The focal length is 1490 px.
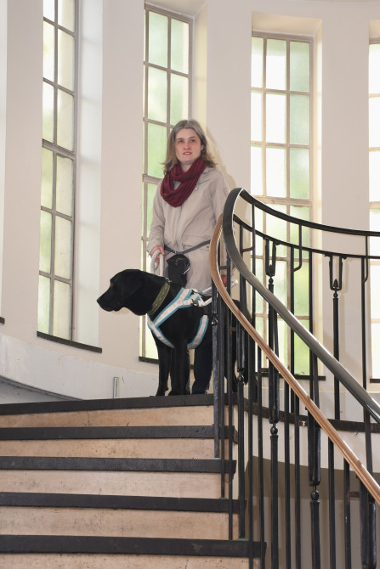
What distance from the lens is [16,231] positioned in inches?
349

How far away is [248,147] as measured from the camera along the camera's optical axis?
11.1m

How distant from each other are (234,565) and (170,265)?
3067 millimetres

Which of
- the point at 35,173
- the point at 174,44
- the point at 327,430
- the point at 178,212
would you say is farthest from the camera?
the point at 174,44

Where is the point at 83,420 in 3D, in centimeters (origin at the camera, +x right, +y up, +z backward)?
(-47, -60, -654)

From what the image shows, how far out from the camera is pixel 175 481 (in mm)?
5415

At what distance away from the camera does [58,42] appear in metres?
10.2

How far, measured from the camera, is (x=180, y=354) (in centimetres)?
680

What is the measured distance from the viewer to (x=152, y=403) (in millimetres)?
6258

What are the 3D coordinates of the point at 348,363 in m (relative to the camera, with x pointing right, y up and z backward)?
(1.18, -0.59, -11.09)

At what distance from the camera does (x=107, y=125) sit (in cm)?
1015

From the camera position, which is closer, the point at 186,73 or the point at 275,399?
the point at 275,399

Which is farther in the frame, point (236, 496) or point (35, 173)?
point (35, 173)

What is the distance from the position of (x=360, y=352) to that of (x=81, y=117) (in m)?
2.74

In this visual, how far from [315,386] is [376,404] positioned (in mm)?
394

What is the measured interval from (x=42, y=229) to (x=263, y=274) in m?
1.81

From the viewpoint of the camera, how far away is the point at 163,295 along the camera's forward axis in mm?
6830

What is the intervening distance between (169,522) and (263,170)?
6.88 m

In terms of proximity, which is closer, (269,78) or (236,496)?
(236,496)

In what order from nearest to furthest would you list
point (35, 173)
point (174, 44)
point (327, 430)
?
point (327, 430)
point (35, 173)
point (174, 44)

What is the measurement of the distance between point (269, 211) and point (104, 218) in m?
3.20

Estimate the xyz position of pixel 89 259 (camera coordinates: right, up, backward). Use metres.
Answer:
(-0.67, 0.17, -9.99)

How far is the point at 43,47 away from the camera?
9.84m
